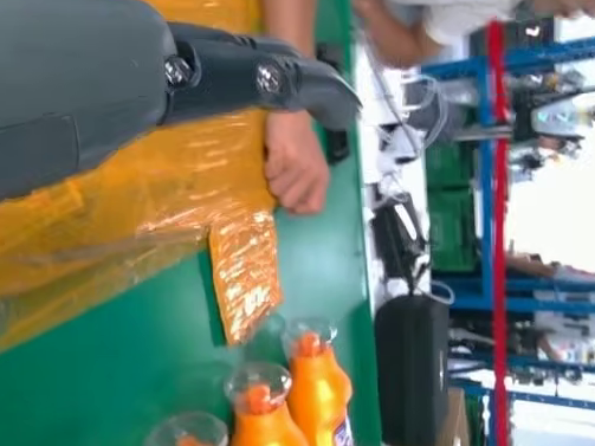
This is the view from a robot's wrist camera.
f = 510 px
Q1. what depth is pixel 335,140 at
A1. 28.5 inches

Q2. how much further is pixel 405,381 than pixel 324,415 from the cam
A2. 11.6 inches

Q3. Determine whether pixel 271,437 is positioned at a distance of less than 8 inches from the camera.
A3. no

Q4. Give me the depth of pixel 438,192.
A4. 76.6 inches

Q5. Say the depth of pixel 269,420.
A5. 17.7 inches

Q6. distance from pixel 271,437 to pixel 269,420?
A6. 0.6 inches

